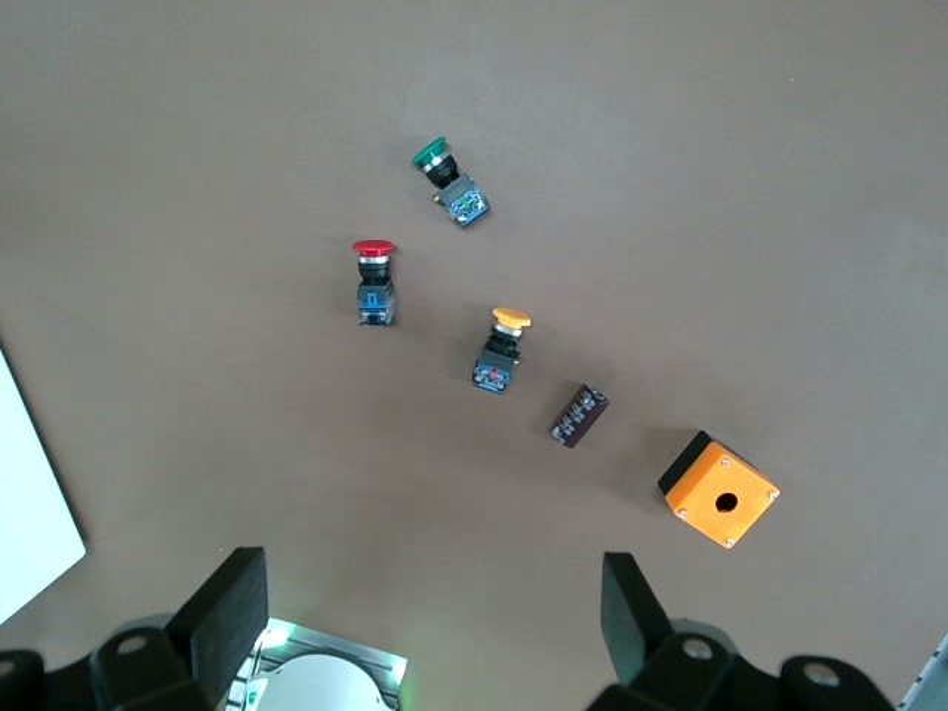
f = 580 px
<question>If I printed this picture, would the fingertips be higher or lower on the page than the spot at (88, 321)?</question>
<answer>lower</answer>
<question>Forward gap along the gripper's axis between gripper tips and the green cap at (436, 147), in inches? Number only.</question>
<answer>14.8</answer>
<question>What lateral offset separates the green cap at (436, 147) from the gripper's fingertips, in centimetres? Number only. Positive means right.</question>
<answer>-2.3</answer>
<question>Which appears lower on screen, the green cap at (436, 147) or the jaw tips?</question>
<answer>the jaw tips</answer>
